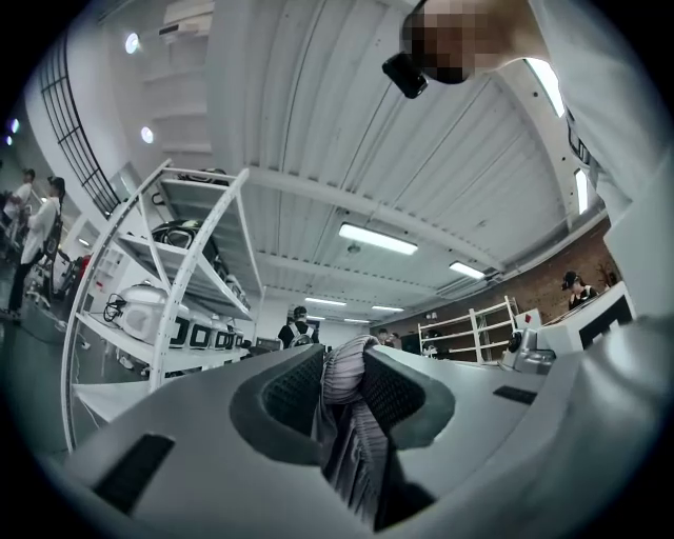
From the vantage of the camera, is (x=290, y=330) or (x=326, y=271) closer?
(x=290, y=330)

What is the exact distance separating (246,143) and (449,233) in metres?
3.157

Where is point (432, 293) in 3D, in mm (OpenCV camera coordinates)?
(2804, 771, 4331)

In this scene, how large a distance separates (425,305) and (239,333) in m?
5.292

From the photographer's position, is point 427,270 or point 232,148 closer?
point 232,148

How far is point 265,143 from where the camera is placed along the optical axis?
135.1 cm

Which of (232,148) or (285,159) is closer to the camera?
(232,148)

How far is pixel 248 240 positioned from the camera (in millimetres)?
1125

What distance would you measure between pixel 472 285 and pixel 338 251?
3848 mm

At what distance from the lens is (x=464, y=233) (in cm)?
231.8

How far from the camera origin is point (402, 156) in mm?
1435

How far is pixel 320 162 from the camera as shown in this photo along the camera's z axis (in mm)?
1577

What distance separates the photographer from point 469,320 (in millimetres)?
3595

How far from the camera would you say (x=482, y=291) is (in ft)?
11.806

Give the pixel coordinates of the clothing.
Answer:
(344,421)

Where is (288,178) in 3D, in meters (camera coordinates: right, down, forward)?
(-0.585, -1.035, 1.658)

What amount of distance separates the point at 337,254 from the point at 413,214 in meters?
1.625

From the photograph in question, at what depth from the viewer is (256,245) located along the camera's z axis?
3.098 metres
